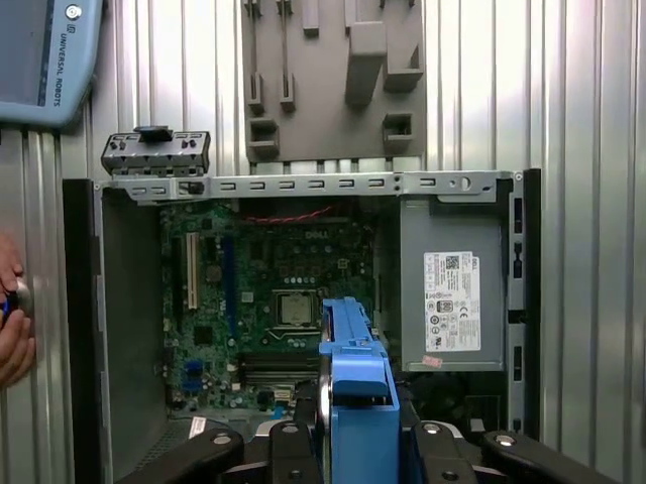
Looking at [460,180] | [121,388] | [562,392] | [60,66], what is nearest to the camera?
[460,180]

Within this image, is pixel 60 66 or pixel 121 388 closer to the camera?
pixel 121 388

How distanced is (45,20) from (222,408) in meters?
0.479

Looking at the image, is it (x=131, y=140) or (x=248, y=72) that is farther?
(x=248, y=72)

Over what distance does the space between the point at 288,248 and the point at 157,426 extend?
24.7 centimetres

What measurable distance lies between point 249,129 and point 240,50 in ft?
0.371

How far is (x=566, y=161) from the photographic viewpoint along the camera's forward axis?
0.457 m

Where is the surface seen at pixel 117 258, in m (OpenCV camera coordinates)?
(-0.175, 0.010, 0.339)

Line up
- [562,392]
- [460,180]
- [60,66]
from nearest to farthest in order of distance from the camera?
[460,180]
[60,66]
[562,392]

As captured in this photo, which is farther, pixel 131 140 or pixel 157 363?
pixel 157 363

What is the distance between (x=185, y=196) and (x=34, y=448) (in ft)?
1.398

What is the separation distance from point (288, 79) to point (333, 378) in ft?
1.257

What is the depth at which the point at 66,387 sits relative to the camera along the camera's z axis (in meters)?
0.485

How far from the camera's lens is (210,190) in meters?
0.297

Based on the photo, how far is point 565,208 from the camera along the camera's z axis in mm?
458

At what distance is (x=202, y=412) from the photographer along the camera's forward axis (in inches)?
18.23

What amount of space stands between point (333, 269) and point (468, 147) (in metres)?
0.211

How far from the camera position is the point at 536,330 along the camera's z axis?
0.968 ft

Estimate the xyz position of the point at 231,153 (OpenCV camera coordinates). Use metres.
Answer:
(-0.107, -0.110, 0.470)

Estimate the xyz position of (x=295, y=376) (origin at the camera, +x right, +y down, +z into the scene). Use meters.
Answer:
(-0.031, 0.147, 0.451)

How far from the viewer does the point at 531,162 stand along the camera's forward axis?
1.502 feet

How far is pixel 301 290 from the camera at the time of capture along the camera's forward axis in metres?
0.449

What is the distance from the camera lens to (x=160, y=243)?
457mm
